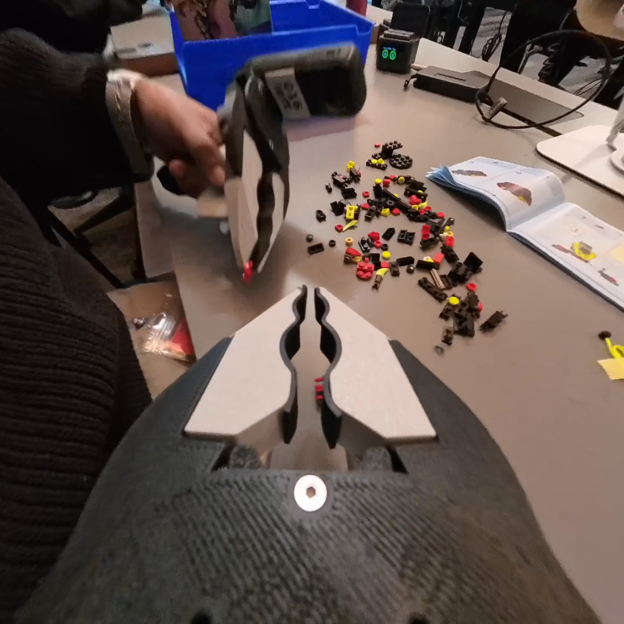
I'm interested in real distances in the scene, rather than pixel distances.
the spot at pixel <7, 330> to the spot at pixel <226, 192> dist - 14.7 cm.
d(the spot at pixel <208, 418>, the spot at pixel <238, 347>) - 2.8 cm.
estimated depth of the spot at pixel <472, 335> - 21.5 cm.
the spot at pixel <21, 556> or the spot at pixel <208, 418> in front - The spot at pixel <208, 418>.
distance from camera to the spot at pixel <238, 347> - 9.1 cm.
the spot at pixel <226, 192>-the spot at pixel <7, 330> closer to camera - The spot at pixel <7, 330>.
